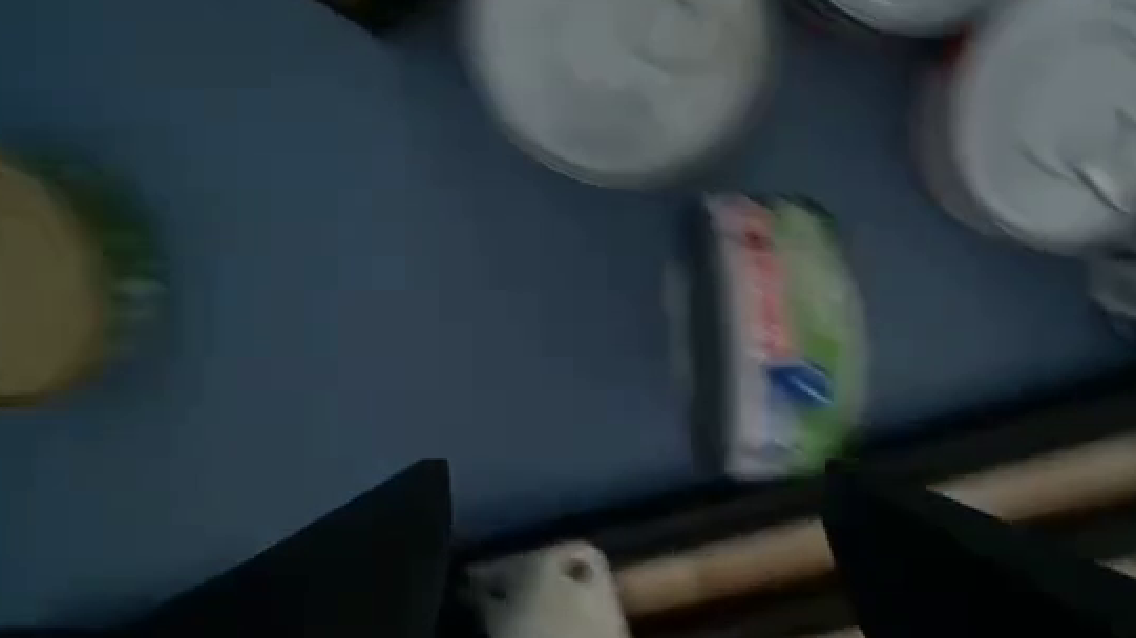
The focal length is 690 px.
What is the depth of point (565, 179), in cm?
23.3
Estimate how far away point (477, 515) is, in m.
0.268
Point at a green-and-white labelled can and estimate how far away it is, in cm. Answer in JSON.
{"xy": [777, 334], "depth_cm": 17.2}
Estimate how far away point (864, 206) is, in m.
0.237
